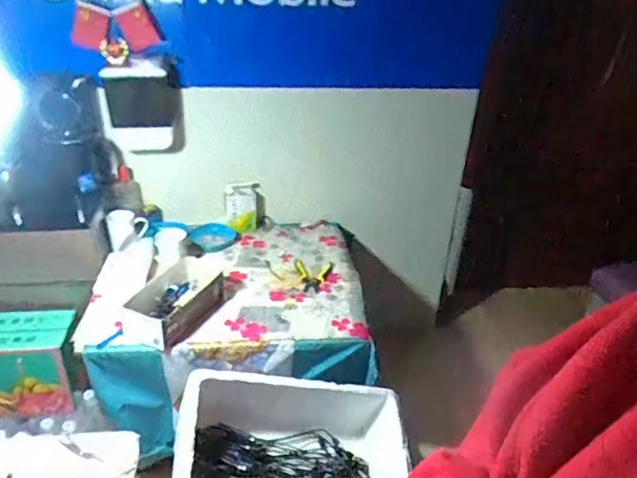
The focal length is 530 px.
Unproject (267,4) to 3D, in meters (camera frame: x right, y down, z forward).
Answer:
(-0.124, -0.567, 1.286)

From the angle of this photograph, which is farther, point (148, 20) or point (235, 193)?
point (235, 193)

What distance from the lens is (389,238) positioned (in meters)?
1.76

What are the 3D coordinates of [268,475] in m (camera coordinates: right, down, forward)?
(-0.115, 0.541, 1.218)

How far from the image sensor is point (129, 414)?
52.10 inches

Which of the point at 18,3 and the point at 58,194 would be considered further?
the point at 58,194

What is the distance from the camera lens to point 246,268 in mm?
1505

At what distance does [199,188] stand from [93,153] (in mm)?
299

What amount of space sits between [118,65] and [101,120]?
0.16 metres

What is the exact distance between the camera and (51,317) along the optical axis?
1.37 m

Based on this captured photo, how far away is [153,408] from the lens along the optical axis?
1.32 meters

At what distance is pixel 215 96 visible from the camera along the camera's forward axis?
1357mm

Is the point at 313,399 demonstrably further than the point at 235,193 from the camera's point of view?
No

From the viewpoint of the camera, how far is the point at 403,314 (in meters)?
1.86

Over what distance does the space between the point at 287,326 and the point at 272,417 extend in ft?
0.76

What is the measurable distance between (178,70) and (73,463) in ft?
3.12

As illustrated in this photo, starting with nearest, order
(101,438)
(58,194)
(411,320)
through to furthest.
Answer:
(101,438), (58,194), (411,320)

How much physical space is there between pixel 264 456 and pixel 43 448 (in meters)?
0.48

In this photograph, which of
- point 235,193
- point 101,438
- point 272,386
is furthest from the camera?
point 235,193

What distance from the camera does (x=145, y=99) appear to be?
1.38 m

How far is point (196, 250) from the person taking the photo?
1.57m

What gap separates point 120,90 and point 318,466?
1070mm

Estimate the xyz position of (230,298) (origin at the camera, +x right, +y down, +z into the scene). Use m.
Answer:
(-0.232, 0.157, 1.404)
